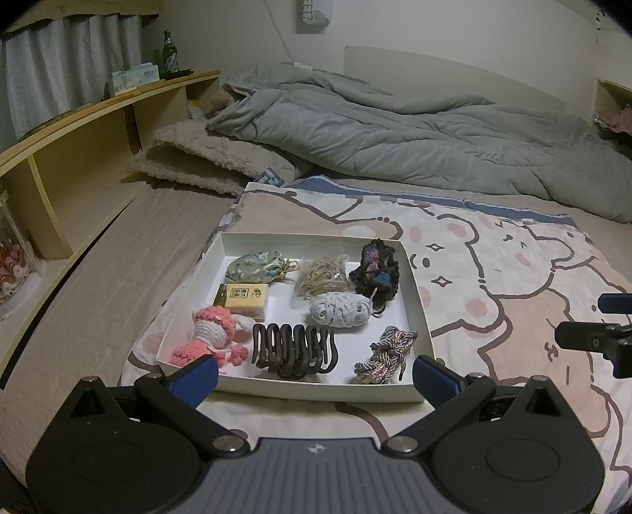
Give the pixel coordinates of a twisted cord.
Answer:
(384, 356)

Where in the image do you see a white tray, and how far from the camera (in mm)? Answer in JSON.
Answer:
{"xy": [410, 286], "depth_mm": 418}

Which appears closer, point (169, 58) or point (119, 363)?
point (119, 363)

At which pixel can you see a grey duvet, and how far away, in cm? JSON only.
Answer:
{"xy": [414, 131], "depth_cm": 81.8}

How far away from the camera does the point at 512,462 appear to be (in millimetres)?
45

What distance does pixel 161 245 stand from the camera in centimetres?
55.3

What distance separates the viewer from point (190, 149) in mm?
646

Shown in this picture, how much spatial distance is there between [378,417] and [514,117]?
1241 mm

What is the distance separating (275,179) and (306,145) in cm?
13.4

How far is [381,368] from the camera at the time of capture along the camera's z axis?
31.6cm

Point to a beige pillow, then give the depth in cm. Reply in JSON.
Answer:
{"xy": [197, 158], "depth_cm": 70.0}

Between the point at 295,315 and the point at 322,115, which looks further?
the point at 322,115

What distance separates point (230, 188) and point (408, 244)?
459 millimetres

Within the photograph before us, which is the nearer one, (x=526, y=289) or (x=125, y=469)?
(x=125, y=469)

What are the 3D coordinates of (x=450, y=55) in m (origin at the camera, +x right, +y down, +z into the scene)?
(0.587, -1.016, 0.876)

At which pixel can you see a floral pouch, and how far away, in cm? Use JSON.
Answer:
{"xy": [256, 267], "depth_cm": 43.5}

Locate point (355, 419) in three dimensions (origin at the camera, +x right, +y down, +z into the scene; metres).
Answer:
(0.044, 0.145, 0.306)

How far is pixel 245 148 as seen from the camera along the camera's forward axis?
0.689m

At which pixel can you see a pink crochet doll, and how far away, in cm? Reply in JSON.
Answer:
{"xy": [209, 332], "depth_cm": 33.6}

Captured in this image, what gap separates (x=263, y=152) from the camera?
711 mm

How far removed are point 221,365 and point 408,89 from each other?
127.0 centimetres

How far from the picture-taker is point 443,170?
756 mm

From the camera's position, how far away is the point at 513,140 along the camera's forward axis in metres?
0.786
